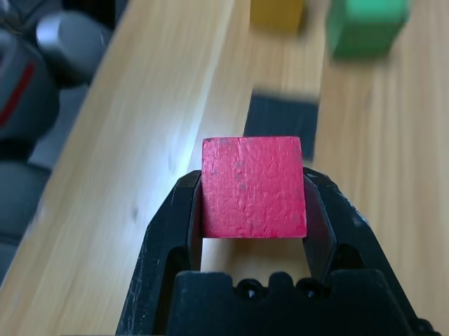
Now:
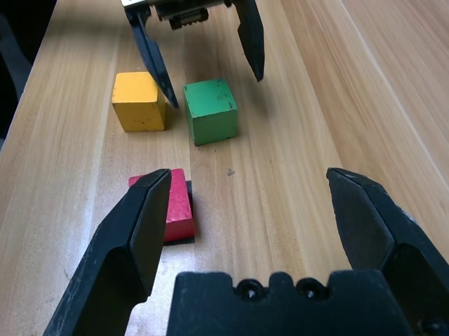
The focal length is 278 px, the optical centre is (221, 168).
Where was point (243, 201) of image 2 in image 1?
[378, 138]
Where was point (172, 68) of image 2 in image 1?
out of view
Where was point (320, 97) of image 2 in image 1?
out of view
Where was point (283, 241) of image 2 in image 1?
[421, 196]
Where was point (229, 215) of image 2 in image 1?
[358, 148]
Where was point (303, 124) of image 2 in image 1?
out of view
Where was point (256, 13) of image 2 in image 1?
out of view
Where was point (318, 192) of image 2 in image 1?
out of view
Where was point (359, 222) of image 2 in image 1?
on the gripper
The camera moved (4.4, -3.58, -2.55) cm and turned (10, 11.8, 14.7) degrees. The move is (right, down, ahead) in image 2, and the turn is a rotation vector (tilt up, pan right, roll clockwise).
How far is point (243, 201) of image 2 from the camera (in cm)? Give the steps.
In image 1: (378, 138)
Lens distortion: small
Corrected for the turn = (378, 138) rotated by (-10, -11.8, -14.7) degrees = (303, 159)
Shift in x = 303 - 243 = 60 px
Pixels from centre = 303 - 221 = 82 px
Depth = (focal length * move right - pixels from centre * move ahead) / shift = (278 * 4.4 - 82 * (-2.55)) / 60 = (1223.2 - (-209.1)) / 60 = 1432.3 / 60 = 23.9 cm
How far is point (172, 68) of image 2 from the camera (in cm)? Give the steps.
In image 1: out of view, so can't triangulate
Estimated depth: about 31.4 cm
